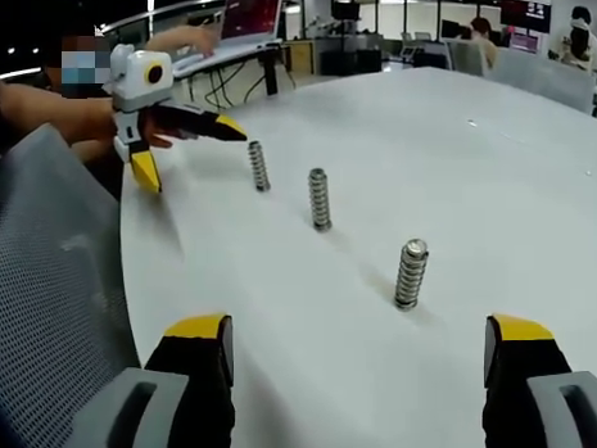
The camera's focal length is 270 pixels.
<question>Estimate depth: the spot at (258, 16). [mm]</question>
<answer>525 mm</answer>
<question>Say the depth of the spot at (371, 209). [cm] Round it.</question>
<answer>26 cm</answer>
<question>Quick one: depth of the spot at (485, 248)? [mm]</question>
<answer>192 mm</answer>
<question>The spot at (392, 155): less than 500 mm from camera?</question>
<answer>Yes</answer>
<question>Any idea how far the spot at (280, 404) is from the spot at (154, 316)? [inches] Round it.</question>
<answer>5 in</answer>
